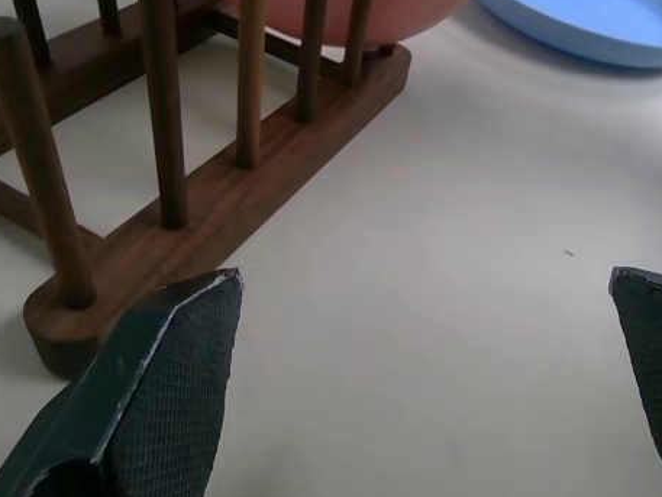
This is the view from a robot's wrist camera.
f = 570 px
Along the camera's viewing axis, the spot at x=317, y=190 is 9.3 in out.
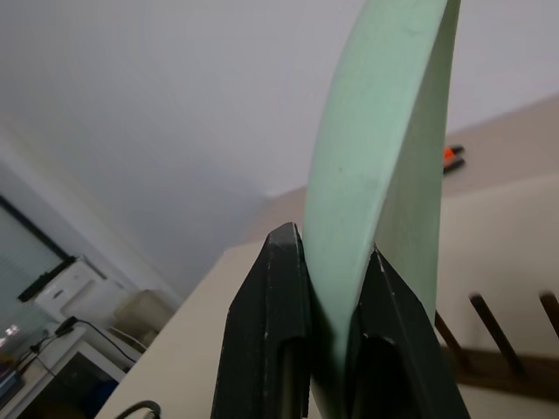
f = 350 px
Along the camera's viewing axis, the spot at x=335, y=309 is 2.4 in out.
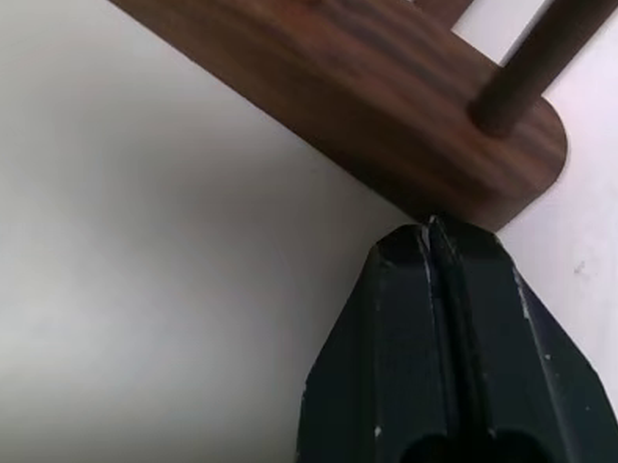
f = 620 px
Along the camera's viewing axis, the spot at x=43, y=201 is 3.7 in out.
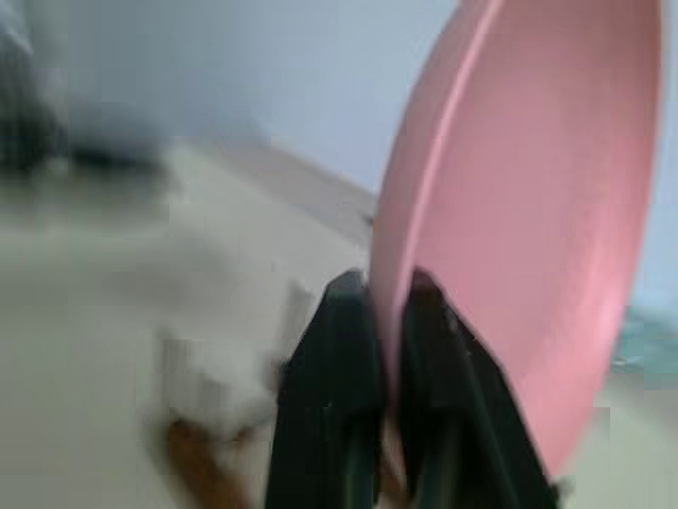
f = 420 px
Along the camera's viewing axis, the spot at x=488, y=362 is 2.6 in out.
